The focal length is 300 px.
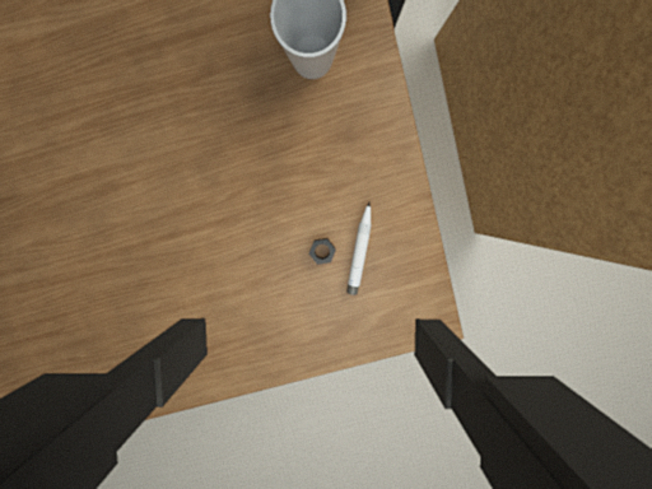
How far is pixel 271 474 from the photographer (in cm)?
122.9

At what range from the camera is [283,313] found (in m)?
0.427

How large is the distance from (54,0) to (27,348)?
0.471 metres

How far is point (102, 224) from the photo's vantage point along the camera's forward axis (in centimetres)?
41.0

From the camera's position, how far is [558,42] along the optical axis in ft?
1.793

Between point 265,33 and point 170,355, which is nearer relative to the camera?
point 170,355

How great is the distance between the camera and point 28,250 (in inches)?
16.37

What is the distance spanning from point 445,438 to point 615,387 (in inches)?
27.28

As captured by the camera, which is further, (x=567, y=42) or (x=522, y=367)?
(x=522, y=367)

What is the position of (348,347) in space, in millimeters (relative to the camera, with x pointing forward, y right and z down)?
(434, 32, 149)

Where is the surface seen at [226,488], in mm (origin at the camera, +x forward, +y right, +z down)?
(1240, -416, 1015)

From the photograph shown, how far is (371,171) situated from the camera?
0.399m

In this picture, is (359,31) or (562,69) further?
(562,69)

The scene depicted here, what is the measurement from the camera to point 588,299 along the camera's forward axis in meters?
1.119

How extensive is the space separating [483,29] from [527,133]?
0.291m

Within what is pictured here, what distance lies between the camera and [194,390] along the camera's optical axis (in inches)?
17.50

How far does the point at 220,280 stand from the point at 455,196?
91.7 centimetres
